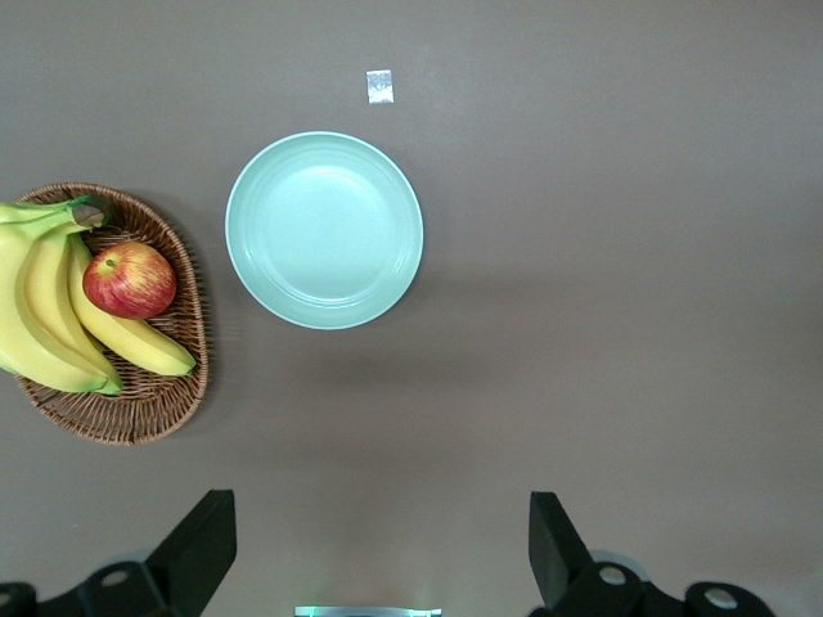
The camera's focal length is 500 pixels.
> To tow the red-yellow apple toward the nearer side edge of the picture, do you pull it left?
Yes.
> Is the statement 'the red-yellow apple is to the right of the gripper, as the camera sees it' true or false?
False.
